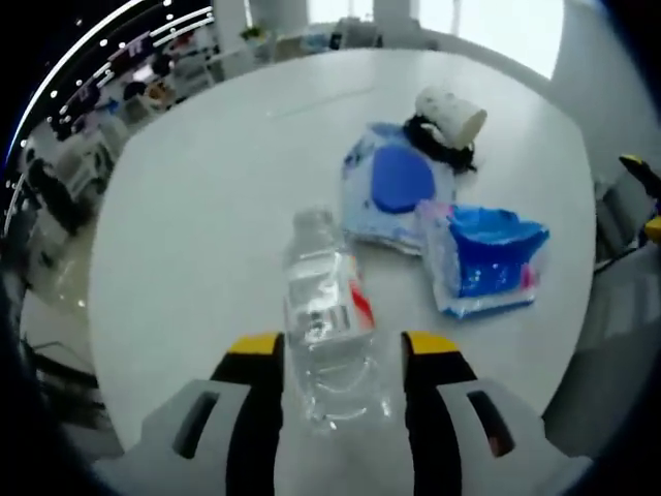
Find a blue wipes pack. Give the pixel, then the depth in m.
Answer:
(398, 186), 0.220 m

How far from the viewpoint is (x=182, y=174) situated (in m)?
0.279

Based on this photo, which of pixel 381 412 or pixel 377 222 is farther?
pixel 377 222

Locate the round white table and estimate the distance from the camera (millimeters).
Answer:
(196, 217), 225 millimeters

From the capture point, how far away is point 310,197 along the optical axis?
0.756 ft

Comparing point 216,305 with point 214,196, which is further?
point 214,196

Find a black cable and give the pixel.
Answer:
[442, 147]

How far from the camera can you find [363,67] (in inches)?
21.54

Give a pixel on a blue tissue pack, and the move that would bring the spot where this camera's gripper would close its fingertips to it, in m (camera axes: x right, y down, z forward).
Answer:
(480, 258), offset (0.113, -0.038, 0.023)

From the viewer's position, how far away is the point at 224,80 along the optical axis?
186.1cm

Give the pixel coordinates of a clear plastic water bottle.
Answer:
[325,331]

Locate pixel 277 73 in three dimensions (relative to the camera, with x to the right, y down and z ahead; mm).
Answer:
(-211, -570, 556)

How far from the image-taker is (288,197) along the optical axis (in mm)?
232

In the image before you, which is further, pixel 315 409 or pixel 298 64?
pixel 298 64

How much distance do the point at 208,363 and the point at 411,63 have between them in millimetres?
1042

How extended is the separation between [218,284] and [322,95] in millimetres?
422

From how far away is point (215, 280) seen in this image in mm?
182

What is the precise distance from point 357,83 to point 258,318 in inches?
21.62

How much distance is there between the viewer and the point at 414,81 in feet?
1.538

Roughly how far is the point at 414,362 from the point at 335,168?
0.752 feet

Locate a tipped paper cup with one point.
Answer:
(451,112)

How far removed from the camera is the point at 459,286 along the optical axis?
0.454 ft

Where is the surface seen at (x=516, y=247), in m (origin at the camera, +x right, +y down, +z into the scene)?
(0.154, 0.004, 0.146)
